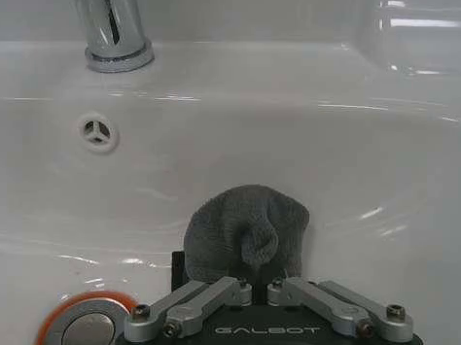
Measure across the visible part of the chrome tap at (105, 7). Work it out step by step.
Physical size ≈ 4.0 cm
Edges: (79, 14), (135, 0)
Size in the image = √((135 − 79)² + (14 − 0)²) = 58 px
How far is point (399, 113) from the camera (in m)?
0.231
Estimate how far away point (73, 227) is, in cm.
28.8
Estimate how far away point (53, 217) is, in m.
0.286
